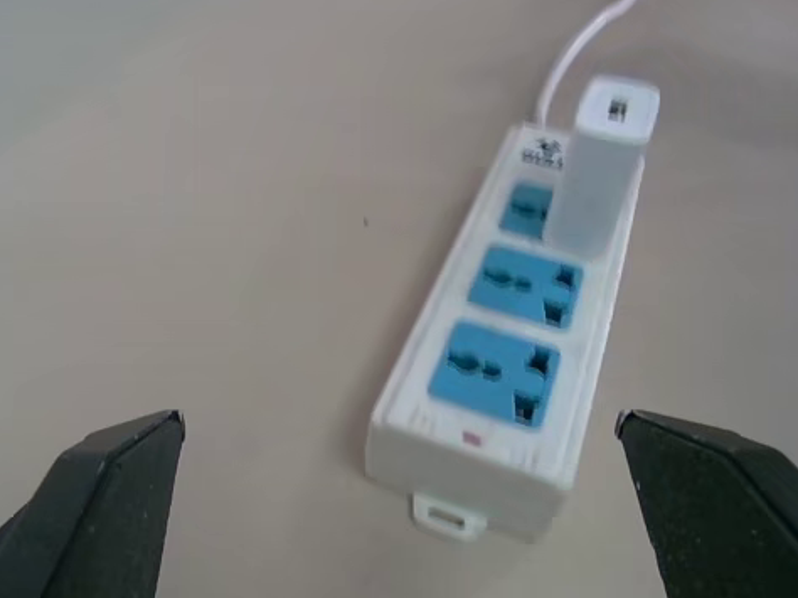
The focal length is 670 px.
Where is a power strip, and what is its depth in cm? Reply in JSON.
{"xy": [480, 415], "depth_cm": 18.8}
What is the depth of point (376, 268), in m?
0.276
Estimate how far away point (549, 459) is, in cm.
17.9
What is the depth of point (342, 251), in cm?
28.2
